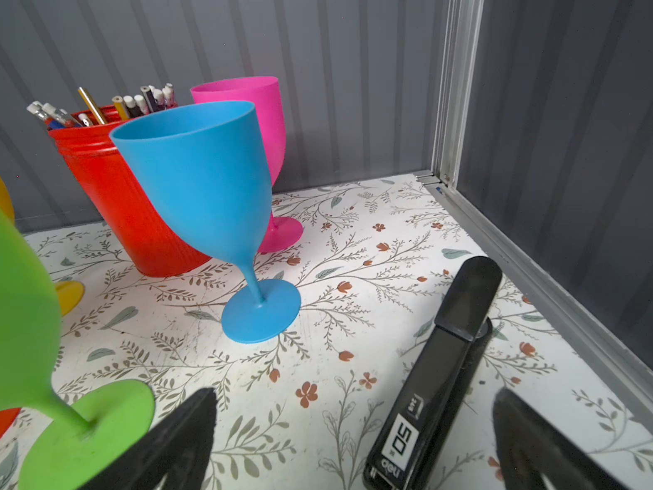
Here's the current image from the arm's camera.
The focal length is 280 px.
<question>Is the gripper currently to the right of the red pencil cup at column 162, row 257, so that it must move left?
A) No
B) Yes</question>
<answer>B</answer>
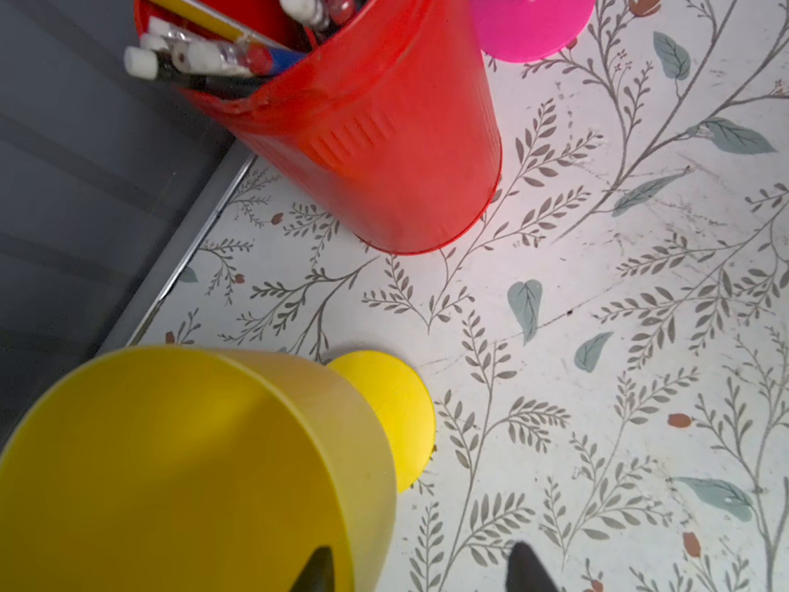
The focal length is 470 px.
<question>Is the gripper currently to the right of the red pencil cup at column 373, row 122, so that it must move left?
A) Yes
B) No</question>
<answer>A</answer>
